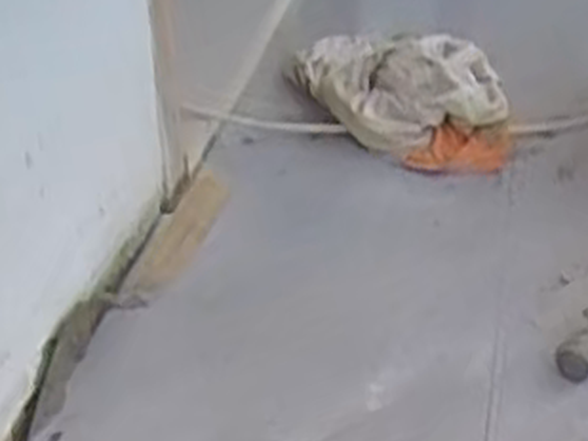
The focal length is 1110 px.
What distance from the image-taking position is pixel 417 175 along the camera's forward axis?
123.2cm

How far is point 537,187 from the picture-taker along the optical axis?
1.222 metres

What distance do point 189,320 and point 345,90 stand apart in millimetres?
474

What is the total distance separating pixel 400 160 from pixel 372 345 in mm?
303

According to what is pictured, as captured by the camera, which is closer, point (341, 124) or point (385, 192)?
point (385, 192)

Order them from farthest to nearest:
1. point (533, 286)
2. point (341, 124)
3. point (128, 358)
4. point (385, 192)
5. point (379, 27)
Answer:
point (379, 27), point (341, 124), point (385, 192), point (533, 286), point (128, 358)

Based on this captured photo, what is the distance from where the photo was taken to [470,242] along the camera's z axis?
115.4 cm

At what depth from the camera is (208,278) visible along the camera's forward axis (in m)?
0.977

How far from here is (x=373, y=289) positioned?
1.067 metres

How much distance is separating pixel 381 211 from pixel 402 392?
0.279m

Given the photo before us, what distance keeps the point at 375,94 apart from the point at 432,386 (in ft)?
1.553

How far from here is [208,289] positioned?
97.7cm

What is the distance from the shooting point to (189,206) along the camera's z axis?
38.39 inches

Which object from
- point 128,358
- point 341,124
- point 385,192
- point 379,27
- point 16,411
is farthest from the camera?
point 379,27

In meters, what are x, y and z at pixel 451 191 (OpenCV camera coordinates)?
(0.173, -0.033, 1.206)

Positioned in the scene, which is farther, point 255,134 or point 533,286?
point 255,134

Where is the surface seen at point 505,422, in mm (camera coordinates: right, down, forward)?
(172, 166, 888)

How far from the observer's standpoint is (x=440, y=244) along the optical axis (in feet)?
3.745

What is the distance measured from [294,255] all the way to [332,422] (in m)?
0.196

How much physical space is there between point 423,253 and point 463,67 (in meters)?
0.330

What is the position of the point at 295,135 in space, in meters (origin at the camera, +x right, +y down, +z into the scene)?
(0.003, -0.096, 1.268)

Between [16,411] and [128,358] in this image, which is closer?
[16,411]

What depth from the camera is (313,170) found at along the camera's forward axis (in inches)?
46.69
